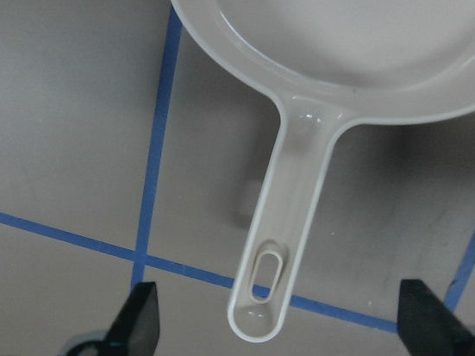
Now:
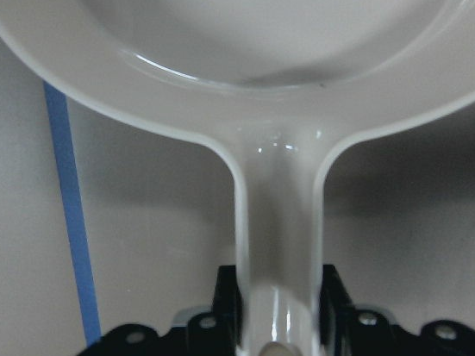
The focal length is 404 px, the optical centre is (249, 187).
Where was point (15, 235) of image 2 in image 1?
[113, 137]
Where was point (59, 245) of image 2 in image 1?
[141, 151]
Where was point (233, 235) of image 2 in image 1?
[265, 177]
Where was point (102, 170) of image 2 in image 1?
[187, 106]
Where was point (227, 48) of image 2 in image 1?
[298, 43]
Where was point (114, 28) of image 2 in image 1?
[225, 10]
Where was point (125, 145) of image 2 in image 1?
[208, 92]
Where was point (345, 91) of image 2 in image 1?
[372, 93]
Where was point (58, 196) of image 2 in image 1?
[151, 117]
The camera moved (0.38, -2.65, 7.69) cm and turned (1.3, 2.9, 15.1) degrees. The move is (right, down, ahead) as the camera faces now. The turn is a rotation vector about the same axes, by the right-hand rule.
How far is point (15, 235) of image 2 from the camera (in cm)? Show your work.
In image 1: (113, 137)
Lens distortion: small
Without the rotation = (113, 137) rotated by (-1.3, -2.9, -15.1) degrees = (83, 186)
Disparity in x = 83 − 15 = 68 px
Pixels from centre = 83 − 249 = -166 px
Depth = (focal length × move right − pixels from centre × move ahead) / disparity = (404 × 0.38 − (-166) × 7.69) / 68 = (153.52 − (-1276.54)) / 68 = 1430.06 / 68 = 21.0 cm
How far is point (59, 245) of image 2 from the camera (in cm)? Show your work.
In image 1: (141, 151)
Lens distortion: small
Without the rotation = (141, 151) rotated by (-1.3, -2.9, -15.1) degrees = (115, 192)
Disparity in x = 115 − 59 = 56 px
Pixels from centre = 115 − 249 = -134 px
Depth = (focal length × move right − pixels from centre × move ahead) / disparity = (404 × 0.38 − (-134) × 7.69) / 56 = (153.52 − (-1030.46)) / 56 = 1183.98 / 56 = 21.1 cm
